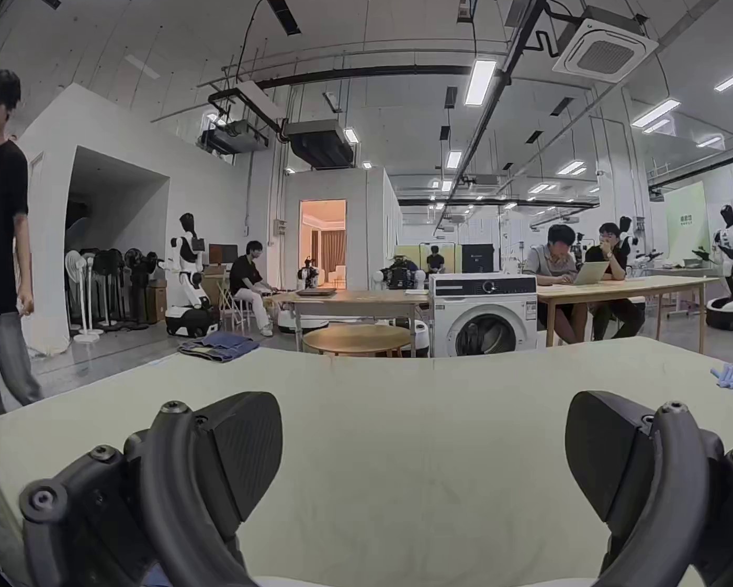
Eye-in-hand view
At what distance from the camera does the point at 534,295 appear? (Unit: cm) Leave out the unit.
147.3
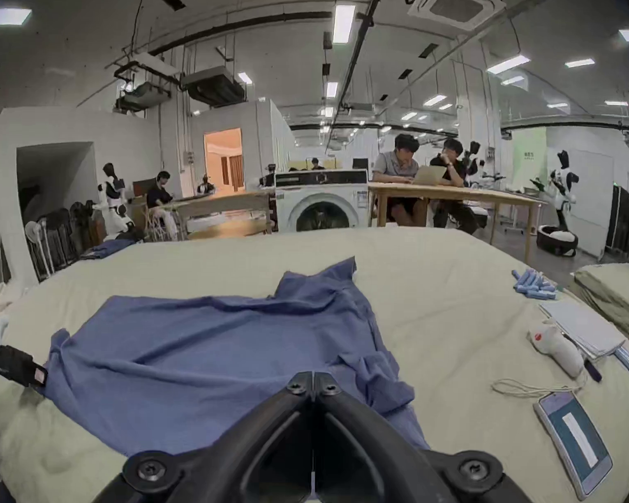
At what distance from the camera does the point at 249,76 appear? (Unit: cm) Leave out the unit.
703.6
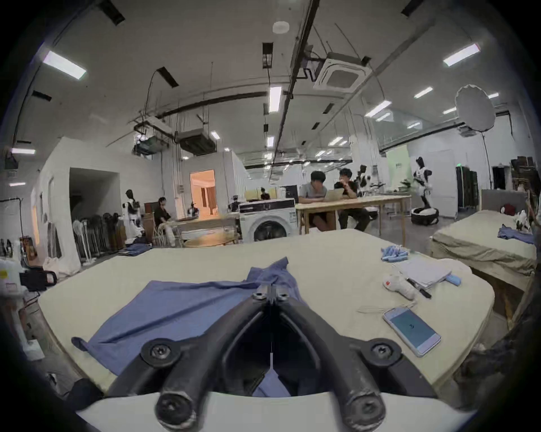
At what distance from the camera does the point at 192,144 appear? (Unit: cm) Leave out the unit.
510.4
